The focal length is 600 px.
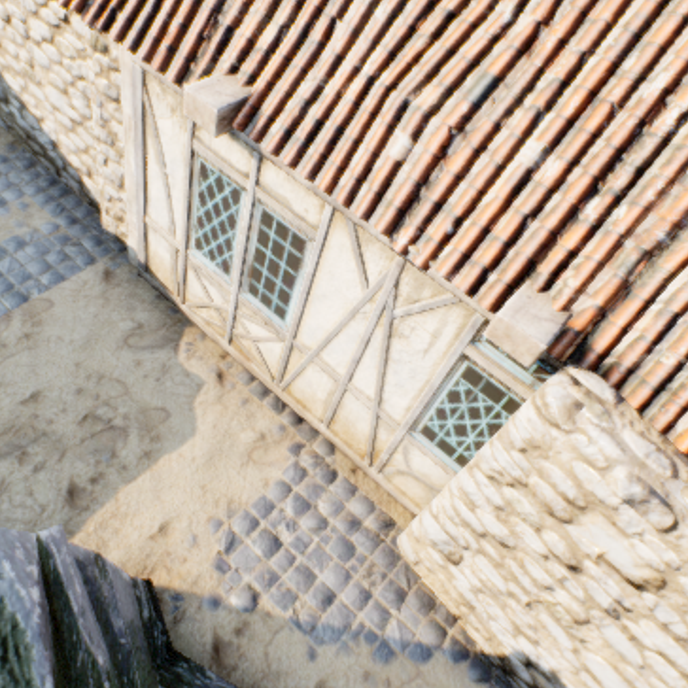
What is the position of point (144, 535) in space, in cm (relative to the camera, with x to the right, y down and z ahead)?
(-191, 182, 564)

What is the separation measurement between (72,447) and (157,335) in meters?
1.64

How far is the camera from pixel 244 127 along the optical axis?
480cm

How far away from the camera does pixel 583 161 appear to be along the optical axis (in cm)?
418

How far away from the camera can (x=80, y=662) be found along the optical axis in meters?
3.15

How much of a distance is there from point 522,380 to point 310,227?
2.07 m

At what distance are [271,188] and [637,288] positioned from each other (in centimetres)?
289

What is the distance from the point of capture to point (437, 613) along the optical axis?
595cm

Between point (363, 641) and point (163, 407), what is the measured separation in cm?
309

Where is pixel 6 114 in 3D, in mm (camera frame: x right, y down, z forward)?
(-4706, -3192, 8058)

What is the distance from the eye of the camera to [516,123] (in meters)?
4.31

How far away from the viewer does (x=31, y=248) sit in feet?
23.8

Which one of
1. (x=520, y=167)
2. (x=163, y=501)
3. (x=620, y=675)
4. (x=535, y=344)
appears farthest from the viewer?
(x=163, y=501)

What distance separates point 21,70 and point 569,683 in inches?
341

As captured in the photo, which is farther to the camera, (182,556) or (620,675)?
(182,556)

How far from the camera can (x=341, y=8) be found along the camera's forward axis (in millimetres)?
4610

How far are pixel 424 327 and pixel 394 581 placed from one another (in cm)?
271

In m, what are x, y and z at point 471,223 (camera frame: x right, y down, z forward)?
(0.88, -0.85, 4.34)

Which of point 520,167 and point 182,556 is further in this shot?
point 182,556

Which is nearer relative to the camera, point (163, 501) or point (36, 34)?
point (163, 501)

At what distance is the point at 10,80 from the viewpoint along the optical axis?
746cm

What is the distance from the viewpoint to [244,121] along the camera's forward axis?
188 inches

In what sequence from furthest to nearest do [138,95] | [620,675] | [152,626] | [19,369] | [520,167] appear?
[19,369]
[138,95]
[152,626]
[620,675]
[520,167]
